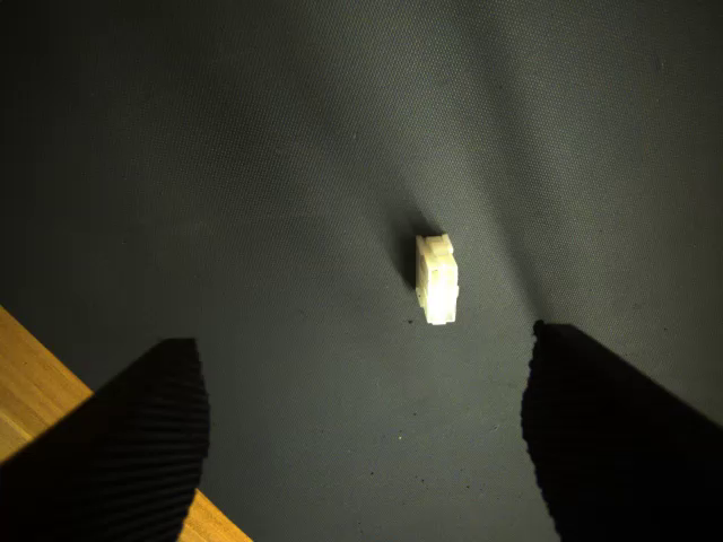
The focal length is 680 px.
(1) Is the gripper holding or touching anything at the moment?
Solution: No, its fingers are open and nothing is between their tips.
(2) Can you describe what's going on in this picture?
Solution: A small, pale, blocky plastic-looking piece lies on a dark, finely textured surface. Two dark ridged gripper fingers reach in from the lower left and lower right, open on either side. A strip of wood shows in the lower left corner.
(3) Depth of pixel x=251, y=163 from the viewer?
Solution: 21.1 cm
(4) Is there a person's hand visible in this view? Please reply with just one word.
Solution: No
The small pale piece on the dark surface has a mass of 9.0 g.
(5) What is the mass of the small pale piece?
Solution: 9.0 g
